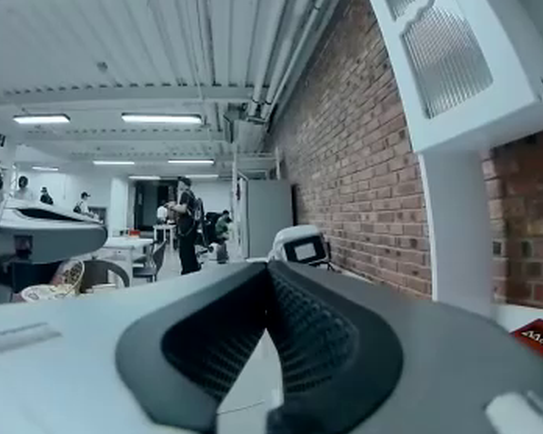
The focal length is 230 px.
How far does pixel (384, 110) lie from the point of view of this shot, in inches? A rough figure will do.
38 inches
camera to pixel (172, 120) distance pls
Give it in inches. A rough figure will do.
118 inches
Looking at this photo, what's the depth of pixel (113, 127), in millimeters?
3293 millimeters
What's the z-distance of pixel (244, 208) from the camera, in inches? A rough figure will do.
97 inches
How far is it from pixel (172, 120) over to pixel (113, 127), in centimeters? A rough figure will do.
129 centimeters
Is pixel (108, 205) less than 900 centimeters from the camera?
Yes
